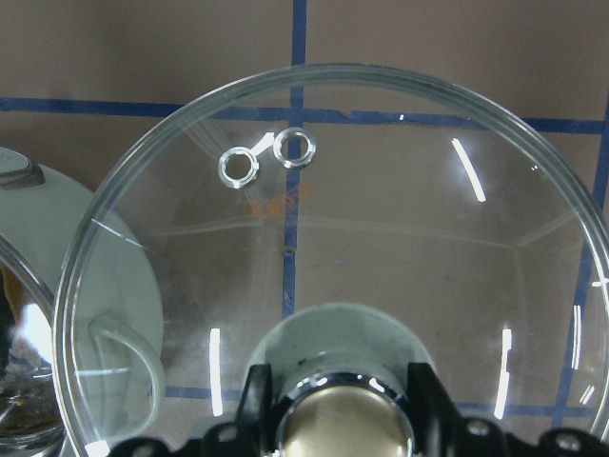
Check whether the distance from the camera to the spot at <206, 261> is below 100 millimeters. no
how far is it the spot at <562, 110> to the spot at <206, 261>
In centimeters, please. 29.4 centimeters
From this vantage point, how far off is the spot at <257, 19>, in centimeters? 32.5 centimeters
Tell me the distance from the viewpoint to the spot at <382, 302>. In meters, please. 0.362 meters
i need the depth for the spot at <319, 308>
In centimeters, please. 15.4 centimeters
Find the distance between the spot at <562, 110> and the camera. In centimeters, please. 33.0 centimeters
